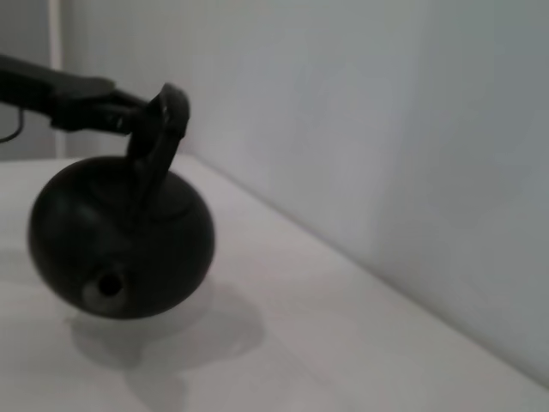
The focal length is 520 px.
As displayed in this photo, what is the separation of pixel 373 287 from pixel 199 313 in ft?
0.570

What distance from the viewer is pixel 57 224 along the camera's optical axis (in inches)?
12.81

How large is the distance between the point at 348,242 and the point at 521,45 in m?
0.262

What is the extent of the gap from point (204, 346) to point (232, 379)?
4.2 centimetres

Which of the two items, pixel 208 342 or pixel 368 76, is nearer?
pixel 208 342

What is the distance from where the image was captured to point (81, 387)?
0.343 m

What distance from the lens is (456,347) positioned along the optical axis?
431mm

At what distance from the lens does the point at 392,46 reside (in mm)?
471

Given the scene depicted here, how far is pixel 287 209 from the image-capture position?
0.648m

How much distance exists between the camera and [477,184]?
0.424 metres

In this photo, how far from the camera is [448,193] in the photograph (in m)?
0.449

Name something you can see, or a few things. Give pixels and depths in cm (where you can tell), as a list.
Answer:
- handle (159, 128)
- teapot (121, 239): 32.1 cm

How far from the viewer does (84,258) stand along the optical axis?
0.318m

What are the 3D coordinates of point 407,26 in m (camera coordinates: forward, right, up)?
(0.453, 0.110, 0.157)

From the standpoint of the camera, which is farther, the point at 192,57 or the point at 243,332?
the point at 192,57

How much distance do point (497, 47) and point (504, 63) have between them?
14 mm

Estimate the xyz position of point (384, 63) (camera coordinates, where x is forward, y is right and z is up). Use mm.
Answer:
(481, 96, 133)

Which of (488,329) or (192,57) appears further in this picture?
(192,57)
